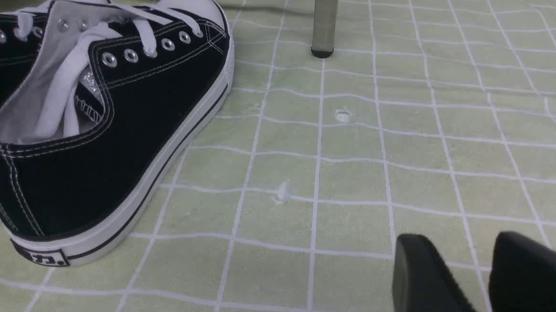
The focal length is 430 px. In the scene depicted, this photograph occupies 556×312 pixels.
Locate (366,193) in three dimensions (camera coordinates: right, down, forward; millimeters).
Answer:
(60, 25, 293)

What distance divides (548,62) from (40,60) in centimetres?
44.2

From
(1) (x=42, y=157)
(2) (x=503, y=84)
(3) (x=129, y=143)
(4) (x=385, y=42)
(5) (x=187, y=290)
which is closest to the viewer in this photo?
(1) (x=42, y=157)

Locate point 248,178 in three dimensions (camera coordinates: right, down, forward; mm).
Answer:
(-20, 16, 299)

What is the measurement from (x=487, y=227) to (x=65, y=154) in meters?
0.249

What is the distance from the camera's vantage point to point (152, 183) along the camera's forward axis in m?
0.278

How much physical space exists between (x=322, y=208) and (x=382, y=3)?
333mm

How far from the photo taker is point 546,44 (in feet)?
1.493

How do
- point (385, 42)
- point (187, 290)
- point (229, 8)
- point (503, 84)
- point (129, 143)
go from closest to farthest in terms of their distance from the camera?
point (187, 290) → point (129, 143) → point (503, 84) → point (385, 42) → point (229, 8)

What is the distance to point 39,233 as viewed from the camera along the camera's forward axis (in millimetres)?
220

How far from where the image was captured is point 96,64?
0.271 meters

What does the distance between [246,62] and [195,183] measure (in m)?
0.160

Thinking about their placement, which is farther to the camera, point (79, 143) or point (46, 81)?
point (46, 81)

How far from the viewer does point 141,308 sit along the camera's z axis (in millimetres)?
226

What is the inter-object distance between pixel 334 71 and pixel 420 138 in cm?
11.2

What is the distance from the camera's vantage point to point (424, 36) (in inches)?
18.07

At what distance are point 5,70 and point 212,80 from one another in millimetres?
135

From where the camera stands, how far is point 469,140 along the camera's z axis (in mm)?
338

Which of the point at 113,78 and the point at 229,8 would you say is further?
the point at 229,8

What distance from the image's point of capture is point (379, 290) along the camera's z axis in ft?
0.782

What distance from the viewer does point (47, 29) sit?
25.8 centimetres

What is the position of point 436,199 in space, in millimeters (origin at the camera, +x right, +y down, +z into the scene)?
(107, 29, 291)
